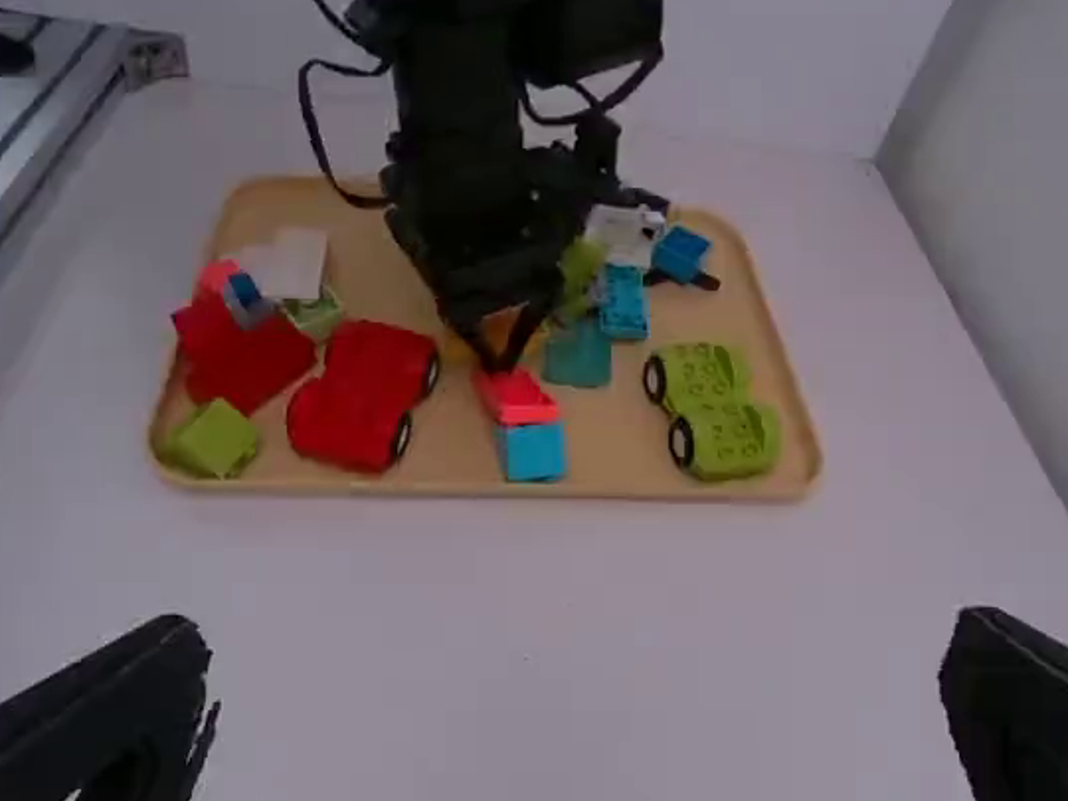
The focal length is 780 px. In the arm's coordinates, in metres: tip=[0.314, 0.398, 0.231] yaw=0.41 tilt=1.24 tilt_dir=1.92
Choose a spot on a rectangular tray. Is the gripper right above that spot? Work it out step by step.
Rectangular tray: pixel (622, 457)
Going straight down, the gripper lands: below the picture
Error right in the picture ≈ 0.071 m
Error up in the picture ≈ 0.241 m
Picture right, in the arm's axes = (cos(yaw), sin(yaw)) = (cos(0.41), sin(0.41)) = (0.917, 0.399)
Picture up, in the arm's axes = (-sin(yaw), cos(yaw)) = (-0.399, 0.917)
Move = error right × picture right + error up × picture up = 0.071 × (0.917, 0.399) + 0.241 × (-0.399, 0.917) = (-0.031, 0.249) m
Goal = tip + move = (0.314, 0.398) + (-0.031, 0.249) = (0.283, 0.647) m
Distance to move = √((-0.031)² + 0.249²) = 0.251 m
Lined up (within 0.02 m)? 0.251 ≥ 0.02, so no
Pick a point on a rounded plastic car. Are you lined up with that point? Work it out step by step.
Rounded plastic car: pixel (355, 390)
Going straight down, the gripper lands: below the picture
Error right in the picture ≈ -0.082 m
Error up in the picture ≈ 0.246 m
Picture right, in the arm's axes = (cos(yaw), sin(yaw)) = (cos(0.41), sin(0.41)) = (0.917, 0.399)
Picture up, in the arm's axes = (-sin(yaw), cos(yaw)) = (-0.399, 0.917)
Move = error right × picture right + error up × picture up = -0.082 × (0.917, 0.399) + 0.246 × (-0.399, 0.917) = (-0.173, 0.193) m
Goal = tip + move = (0.314, 0.398) + (-0.173, 0.193) = (0.141, 0.591) m
Distance to move = √((-0.173)² + 0.193²) = 0.259 m
Lined up (within 0.02 m)? 0.259 ≥ 0.02, so no
